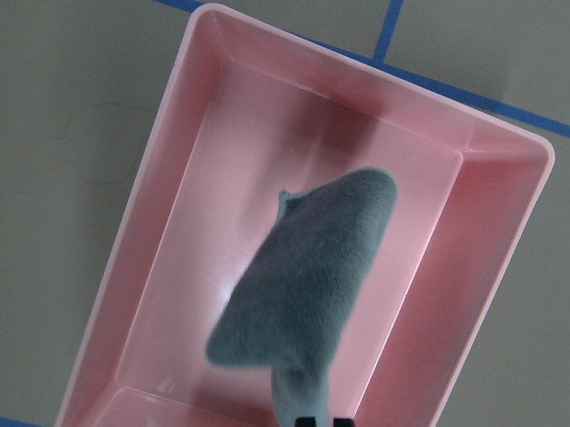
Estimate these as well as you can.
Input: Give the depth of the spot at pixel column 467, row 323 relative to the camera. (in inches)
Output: 11.7 inches
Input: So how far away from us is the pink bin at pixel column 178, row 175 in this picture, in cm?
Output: 34.4 centimeters
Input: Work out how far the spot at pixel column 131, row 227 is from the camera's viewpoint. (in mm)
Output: 273 millimeters
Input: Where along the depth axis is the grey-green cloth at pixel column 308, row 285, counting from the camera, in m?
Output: 0.223 meters
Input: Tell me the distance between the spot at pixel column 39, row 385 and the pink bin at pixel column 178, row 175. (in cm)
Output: 23.4 centimeters
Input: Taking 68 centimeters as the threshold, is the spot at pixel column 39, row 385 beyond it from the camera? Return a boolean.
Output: False
